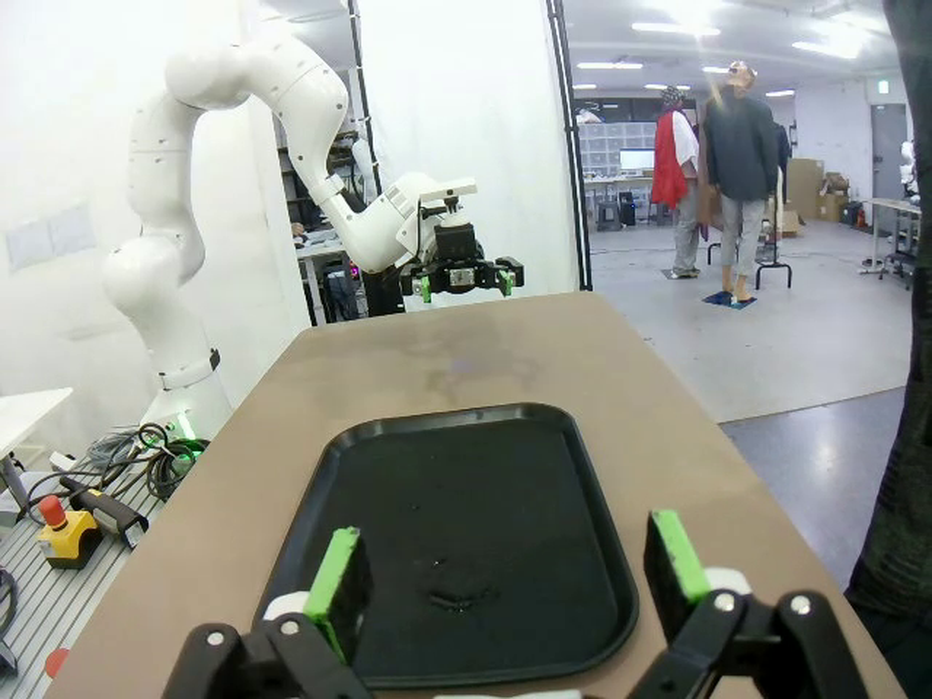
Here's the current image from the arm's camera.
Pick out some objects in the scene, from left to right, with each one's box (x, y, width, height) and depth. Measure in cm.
1. black tray: [255, 403, 383, 286], 38.7 cm
2. white table: [296, 240, 49, 85], 282.2 cm
3. computer monitor: [620, 150, 34, 20], 591.2 cm
4. red cape: [651, 111, 36, 97], 429.5 cm
5. mannequin: [652, 86, 47, 194], 411.4 cm
6. mannequin: [705, 61, 73, 243], 322.5 cm
7. cardboard box: [779, 208, 22, 29], 604.3 cm
8. cardboard box: [786, 157, 38, 63], 632.3 cm
9. cardboard box: [817, 194, 32, 29], 631.5 cm
10. cardboard box: [823, 172, 27, 23], 609.1 cm

